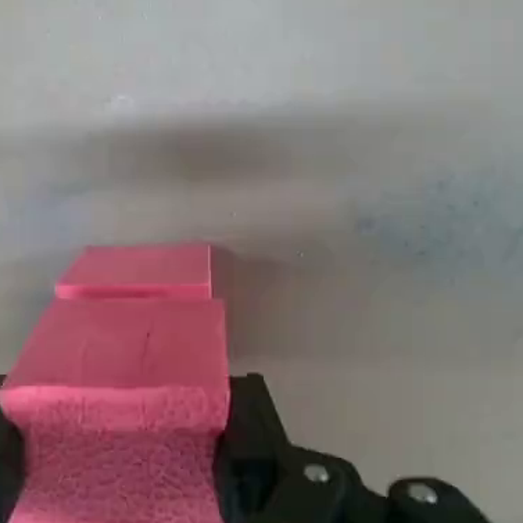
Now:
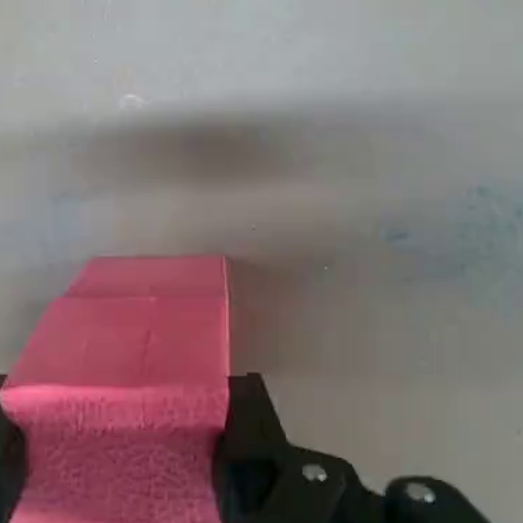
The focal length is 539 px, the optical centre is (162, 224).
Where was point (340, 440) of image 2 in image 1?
[319, 416]
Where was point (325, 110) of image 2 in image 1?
[302, 111]
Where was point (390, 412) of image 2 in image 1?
[365, 389]
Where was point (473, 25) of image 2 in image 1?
[433, 35]
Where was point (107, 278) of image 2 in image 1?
[104, 266]
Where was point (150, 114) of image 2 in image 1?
[142, 116]
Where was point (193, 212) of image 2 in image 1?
[182, 206]
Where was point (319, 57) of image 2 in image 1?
[296, 63]
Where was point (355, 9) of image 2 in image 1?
[328, 19]
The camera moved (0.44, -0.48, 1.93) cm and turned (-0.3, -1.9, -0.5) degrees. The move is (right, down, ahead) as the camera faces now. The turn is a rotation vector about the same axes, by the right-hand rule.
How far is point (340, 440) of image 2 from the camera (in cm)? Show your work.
In image 1: (319, 416)
Lens distortion: small
Without the rotation = (319, 416) rotated by (0.3, 1.9, 0.5) degrees = (337, 416)
Parallax in y = 416 - 440 = -24 px
Pixels from centre = 416 - 224 = 192 px
Depth = (focal length · move down - pixels from centre · move ahead) / parallax = (539 · (-0.48) - 192 · 1.93) / (-24) = (-258.72 - 370.56) / (-24) = -629.28 / (-24) = 26.2 cm
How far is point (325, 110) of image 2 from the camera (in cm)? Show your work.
In image 1: (302, 111)
Lens distortion: small
Without the rotation = (302, 111) rotated by (0.3, 1.9, 0.5) degrees = (322, 108)
Parallax in x = 322 - 325 = -3 px, too small to triangulate
Depth by eye ≈ 22.8 cm
